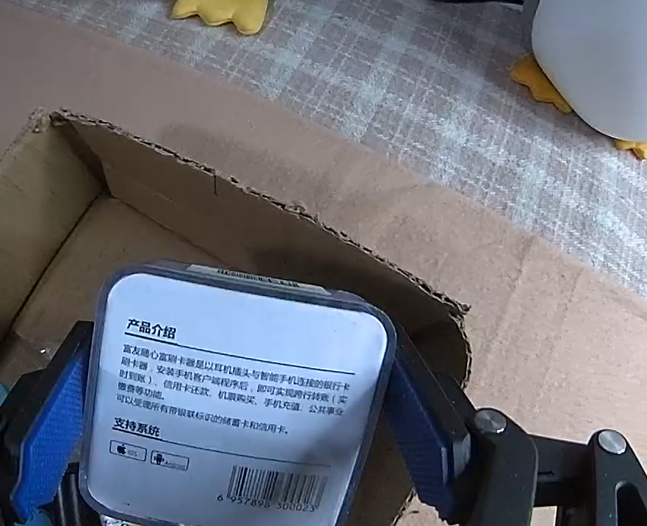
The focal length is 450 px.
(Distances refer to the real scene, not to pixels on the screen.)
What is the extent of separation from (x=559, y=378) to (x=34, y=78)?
0.322 metres

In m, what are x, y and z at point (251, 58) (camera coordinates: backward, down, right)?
(-0.223, -0.109, -0.036)

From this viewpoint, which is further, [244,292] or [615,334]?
[615,334]

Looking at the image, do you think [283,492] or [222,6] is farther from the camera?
[222,6]

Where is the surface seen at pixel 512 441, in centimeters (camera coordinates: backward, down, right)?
(-7.6, 3.4, 3.7)

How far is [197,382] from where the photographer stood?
89 millimetres

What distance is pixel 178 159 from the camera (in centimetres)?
13.2

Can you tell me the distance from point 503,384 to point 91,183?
0.203 metres

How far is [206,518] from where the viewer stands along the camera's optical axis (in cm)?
8.8

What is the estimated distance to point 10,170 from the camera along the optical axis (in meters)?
0.131

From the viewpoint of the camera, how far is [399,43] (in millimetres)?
234

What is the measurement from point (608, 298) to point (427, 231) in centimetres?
10.8

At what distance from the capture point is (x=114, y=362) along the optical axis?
0.086 meters

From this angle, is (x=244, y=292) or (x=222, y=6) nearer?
(x=244, y=292)

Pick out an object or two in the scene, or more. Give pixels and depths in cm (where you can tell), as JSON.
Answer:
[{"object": "white printed label", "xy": [237, 398], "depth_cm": 9.0}, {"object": "open cardboard box", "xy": [114, 170]}]

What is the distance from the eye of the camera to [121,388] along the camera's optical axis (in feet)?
0.284

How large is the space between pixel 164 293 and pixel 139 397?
0.077 ft

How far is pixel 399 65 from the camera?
22.9cm
